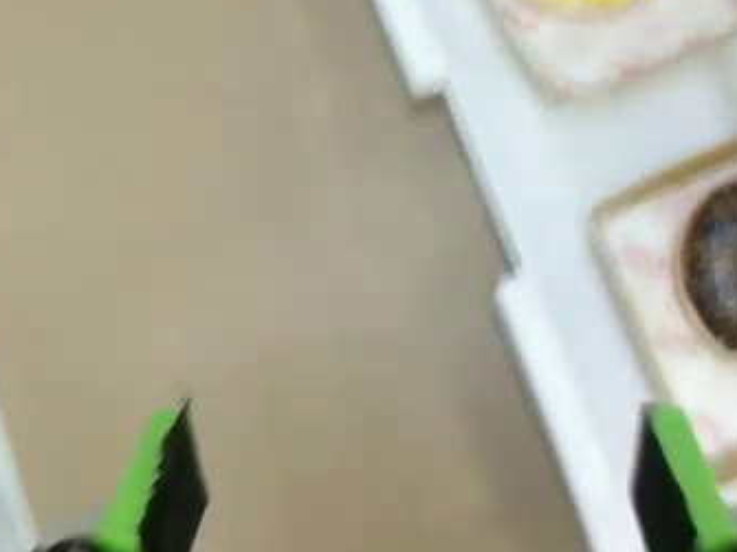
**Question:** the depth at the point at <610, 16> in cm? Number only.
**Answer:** 38.4

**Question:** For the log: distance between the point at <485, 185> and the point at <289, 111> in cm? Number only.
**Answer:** 10.6

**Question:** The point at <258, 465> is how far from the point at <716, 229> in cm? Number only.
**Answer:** 24.3

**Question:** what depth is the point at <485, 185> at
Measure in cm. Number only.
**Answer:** 36.3

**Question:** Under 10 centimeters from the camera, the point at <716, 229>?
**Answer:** No

